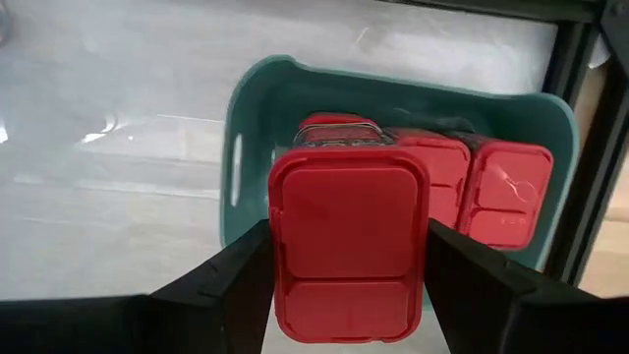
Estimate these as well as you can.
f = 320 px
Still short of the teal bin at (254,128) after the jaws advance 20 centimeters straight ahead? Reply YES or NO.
NO.
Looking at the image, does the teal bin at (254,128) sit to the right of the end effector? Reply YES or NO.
NO.
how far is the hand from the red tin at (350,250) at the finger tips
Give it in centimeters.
1
